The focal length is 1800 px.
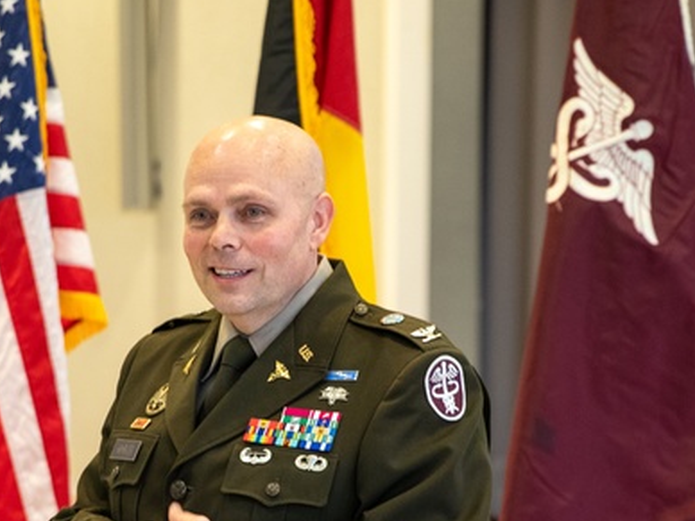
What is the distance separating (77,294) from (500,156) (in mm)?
3067

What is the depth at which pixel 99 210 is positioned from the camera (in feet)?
19.6

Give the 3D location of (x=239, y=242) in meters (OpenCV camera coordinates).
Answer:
(-0.11, -0.02, 1.76)

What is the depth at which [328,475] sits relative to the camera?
1.69 m

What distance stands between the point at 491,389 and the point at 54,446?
3.09m

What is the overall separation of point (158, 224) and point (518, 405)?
3.58m

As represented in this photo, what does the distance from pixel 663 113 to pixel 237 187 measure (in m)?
0.83

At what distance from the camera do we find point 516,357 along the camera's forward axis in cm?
595

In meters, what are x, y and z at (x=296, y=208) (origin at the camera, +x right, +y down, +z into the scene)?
(-0.05, -0.05, 1.78)

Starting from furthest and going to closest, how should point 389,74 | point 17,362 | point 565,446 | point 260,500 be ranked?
point 389,74, point 17,362, point 565,446, point 260,500

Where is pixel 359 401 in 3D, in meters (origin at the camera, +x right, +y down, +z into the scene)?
(0.01, 0.14, 1.73)

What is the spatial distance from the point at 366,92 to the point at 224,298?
3612mm

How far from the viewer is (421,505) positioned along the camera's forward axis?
1.66 meters

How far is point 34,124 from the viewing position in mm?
3010

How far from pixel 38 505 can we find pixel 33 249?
0.43 metres

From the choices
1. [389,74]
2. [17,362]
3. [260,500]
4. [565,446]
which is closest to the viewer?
[260,500]

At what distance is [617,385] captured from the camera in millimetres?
2344

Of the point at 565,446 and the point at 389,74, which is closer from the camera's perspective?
the point at 565,446

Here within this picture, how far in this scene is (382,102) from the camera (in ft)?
17.4

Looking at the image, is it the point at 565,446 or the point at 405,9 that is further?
the point at 405,9

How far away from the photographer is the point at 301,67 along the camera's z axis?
3032mm

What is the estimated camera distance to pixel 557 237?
2386 mm

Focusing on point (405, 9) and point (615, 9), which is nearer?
point (615, 9)
